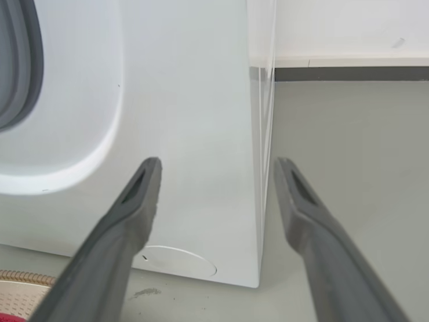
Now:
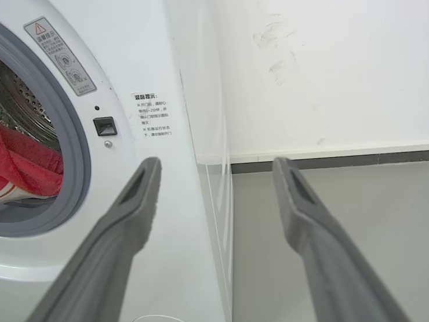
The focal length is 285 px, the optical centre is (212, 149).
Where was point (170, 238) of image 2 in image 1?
[184, 152]
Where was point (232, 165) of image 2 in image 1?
[276, 70]
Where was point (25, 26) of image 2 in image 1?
out of view
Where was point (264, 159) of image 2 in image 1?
[316, 65]
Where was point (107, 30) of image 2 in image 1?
out of view
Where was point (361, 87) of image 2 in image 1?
out of view
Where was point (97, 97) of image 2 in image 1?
out of view
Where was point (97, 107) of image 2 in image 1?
out of view
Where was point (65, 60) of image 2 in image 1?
out of view
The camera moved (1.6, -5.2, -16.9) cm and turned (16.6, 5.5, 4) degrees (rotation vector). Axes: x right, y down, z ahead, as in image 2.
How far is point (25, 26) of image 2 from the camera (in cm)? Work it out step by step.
In image 1: out of view, so can't triangulate
Depth by eye ≈ 27.5 cm
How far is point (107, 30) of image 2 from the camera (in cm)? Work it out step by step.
In image 1: out of view, so can't triangulate
Depth by eye ≈ 25.2 cm
